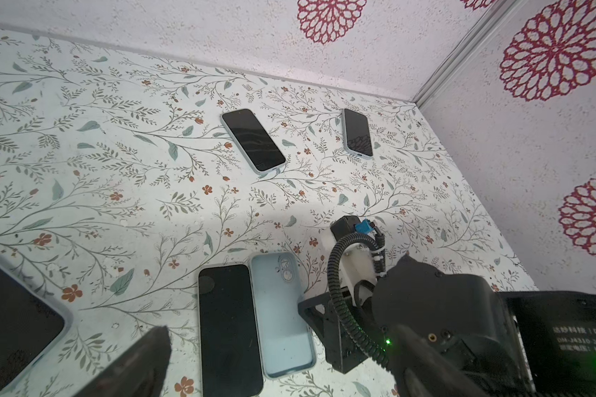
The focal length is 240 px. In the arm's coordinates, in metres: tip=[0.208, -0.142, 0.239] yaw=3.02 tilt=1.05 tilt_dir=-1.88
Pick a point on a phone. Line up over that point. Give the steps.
Phone: pixel (228, 331)
Where the gripper would land: (217, 356)
Gap right in the image ≈ 0.011 m
Gap up in the image ≈ 0.025 m
Image right, in the arm's axes = (cos(yaw), sin(yaw)) = (cos(3.02), sin(3.02)) = (-0.993, 0.121)
Image up, in the arm's axes = (-sin(yaw), cos(yaw)) = (-0.121, -0.993)
Move = gap right · image right + gap up · image up = 0.011 · (-0.993, 0.121) + 0.025 · (-0.121, -0.993) = (-0.014, -0.023) m
New position = tip + move = (0.208, -0.142) + (-0.014, -0.023) = (0.194, -0.165) m
Distance to move = √((-0.014)² + (-0.023)²) = 0.027 m
Already lined up (within 0.02 m)? 0.027 ≥ 0.02, so no
